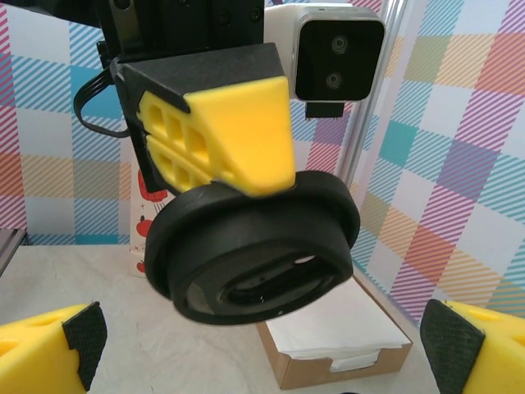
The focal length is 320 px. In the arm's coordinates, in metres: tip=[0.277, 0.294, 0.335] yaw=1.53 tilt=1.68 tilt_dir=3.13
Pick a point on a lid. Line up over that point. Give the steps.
Lid: at (247, 246)
Spot straight below the gripper: below the image
Offset right in the image ≈ -0.008 m
Offset up in the image ≈ 0.010 m
Image right, in the arm's axes = (cos(yaw), sin(yaw)) = (cos(1.53), sin(1.53)) = (0.041, 0.999)
Image up, in the arm's axes = (-sin(yaw), cos(yaw)) = (-0.999, 0.041)
Move = offset right × image right + offset up × image up = -0.008 × (0.041, 0.999) + 0.010 × (-0.999, 0.041) = (-0.010, -0.008) m
Target = tip + move = (0.277, 0.294) + (-0.010, -0.008) = (0.267, 0.286) m
Distance to move = √((-0.010)² + (-0.008)²) = 0.013 m
Lined up already (within 0.02 m)? 0.013 < 0.02, so yes
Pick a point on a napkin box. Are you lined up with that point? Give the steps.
Napkin box: at (344, 361)
Spot straight below the gripper: below the image
Offset right in the image ≈ 0.172 m
Offset up in the image ≈ 0.264 m
Image right, in the arm's axes = (cos(yaw), sin(yaw)) = (cos(1.53), sin(1.53)) = (0.041, 0.999)
Image up, in the arm's axes = (-sin(yaw), cos(yaw)) = (-0.999, 0.041)
Move = offset right × image right + offset up × image up = 0.172 × (0.041, 0.999) + 0.264 × (-0.999, 0.041) = (-0.257, 0.183) m
Target = tip + move = (0.277, 0.294) + (-0.257, 0.183) = (0.020, 0.477) m
Distance to move = √((-0.257)² + 0.183²) = 0.315 m
Lined up (within 0.02 m)? 0.315 ≥ 0.02, so no
